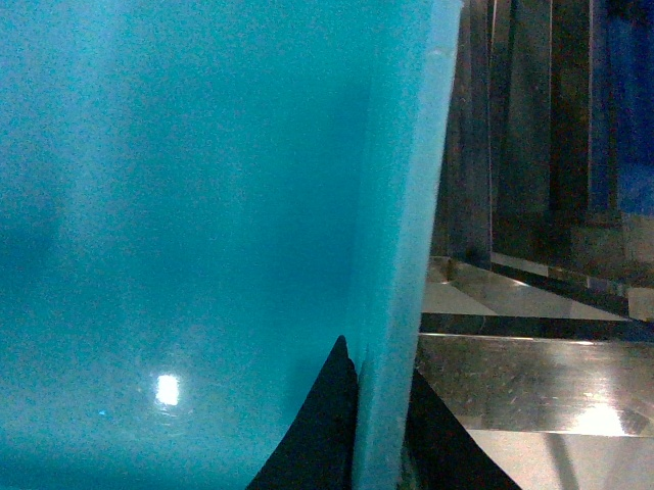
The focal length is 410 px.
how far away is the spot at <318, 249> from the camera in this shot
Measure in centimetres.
approximately 14.6 centimetres
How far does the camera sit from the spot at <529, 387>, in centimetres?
approximately 16.2 centimetres
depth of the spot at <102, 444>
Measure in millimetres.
approximately 150 millimetres
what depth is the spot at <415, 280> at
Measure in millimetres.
approximately 64 millimetres
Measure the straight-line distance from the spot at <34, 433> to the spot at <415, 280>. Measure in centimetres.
approximately 16.3 centimetres
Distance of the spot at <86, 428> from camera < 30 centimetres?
yes
